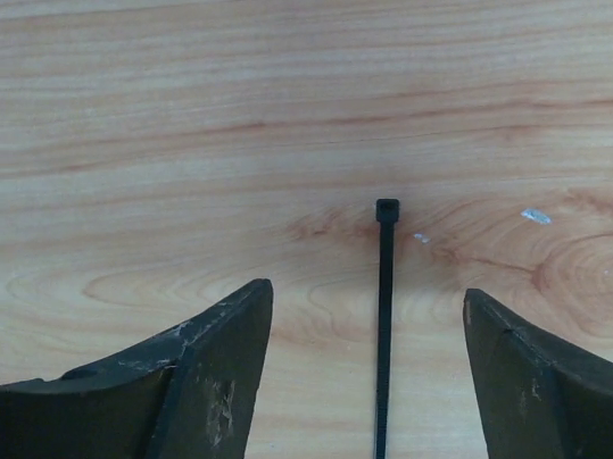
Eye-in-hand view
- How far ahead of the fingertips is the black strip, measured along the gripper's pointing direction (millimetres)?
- I'd say 27 mm.
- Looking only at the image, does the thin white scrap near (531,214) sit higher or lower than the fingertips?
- The thin white scrap near (531,214) is higher in the image.
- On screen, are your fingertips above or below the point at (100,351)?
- The fingertips appear above the point at (100,351) in the photo.
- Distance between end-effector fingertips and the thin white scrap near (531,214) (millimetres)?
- Around 64 mm to the thin white scrap near (531,214).
